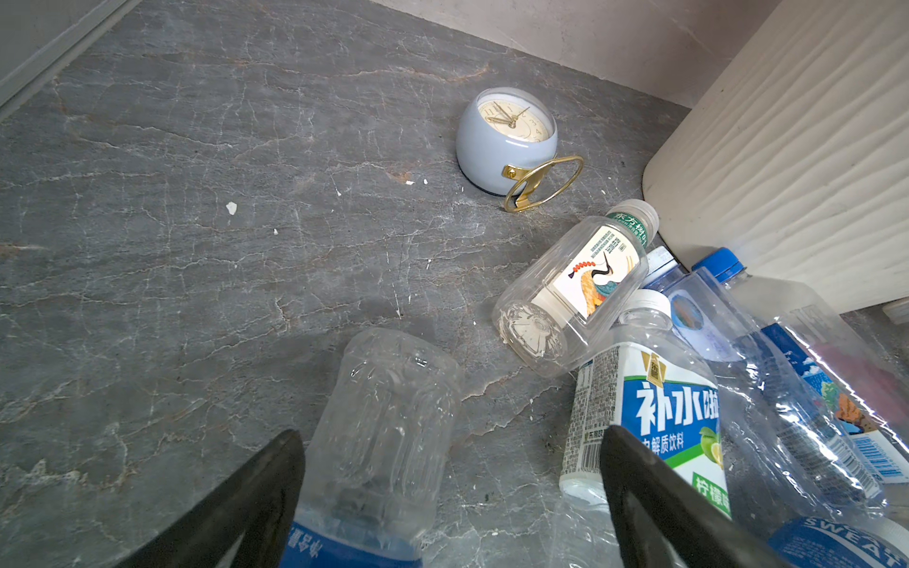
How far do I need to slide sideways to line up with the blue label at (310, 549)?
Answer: Close to 4.7 cm left.
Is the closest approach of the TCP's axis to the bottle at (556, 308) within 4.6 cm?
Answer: Nope.
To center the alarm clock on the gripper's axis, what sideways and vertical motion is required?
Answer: Translate 4.4 cm right and 5.7 cm up.
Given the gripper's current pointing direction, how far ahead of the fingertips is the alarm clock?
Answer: 20.0 cm more.
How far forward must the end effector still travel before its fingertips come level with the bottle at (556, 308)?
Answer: I'd say 8.6 cm.
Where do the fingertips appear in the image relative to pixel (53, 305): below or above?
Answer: In the image, the fingertips are below pixel (53, 305).
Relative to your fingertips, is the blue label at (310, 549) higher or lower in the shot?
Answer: In the shot, the blue label at (310, 549) appears lower than the fingertips.
